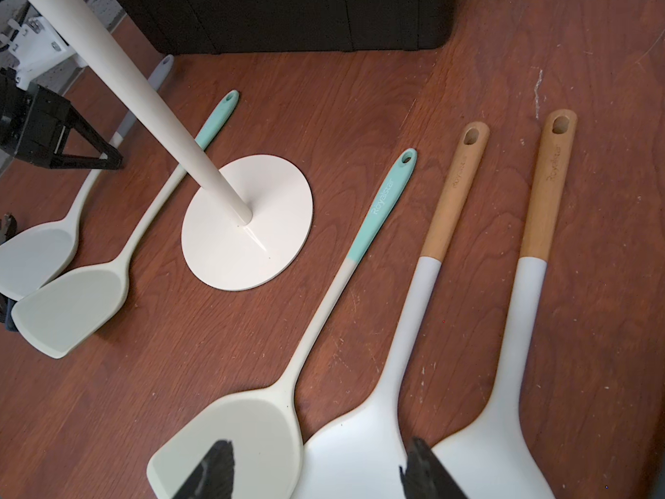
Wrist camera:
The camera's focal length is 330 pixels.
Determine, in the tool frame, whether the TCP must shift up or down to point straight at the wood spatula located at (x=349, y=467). down
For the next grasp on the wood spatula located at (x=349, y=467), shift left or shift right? right
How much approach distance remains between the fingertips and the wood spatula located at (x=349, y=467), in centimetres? 8.0
